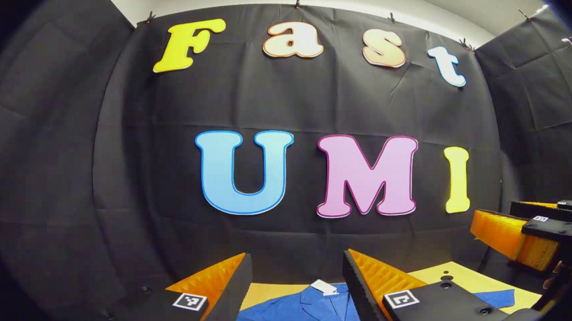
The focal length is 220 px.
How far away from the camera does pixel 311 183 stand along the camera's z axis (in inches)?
28.89

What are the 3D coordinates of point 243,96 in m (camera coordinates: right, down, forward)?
(-0.158, -0.266, 0.749)

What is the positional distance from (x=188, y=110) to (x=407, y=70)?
0.975 m

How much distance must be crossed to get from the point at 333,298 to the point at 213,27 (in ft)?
4.422

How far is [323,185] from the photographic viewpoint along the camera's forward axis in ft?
2.408

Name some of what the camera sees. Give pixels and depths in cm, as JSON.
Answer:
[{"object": "yellow table", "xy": [254, 295], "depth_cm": 62.9}]

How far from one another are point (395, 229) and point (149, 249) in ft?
3.309

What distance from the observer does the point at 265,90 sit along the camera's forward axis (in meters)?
0.755

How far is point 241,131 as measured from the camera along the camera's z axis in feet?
2.429

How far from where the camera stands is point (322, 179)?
735 millimetres

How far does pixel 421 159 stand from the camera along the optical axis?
750 mm

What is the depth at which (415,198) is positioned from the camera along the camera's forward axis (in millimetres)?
738

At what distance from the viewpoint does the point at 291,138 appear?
737 mm

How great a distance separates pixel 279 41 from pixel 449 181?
1.028 m

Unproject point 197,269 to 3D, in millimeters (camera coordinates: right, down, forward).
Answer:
(-365, 501, 711)
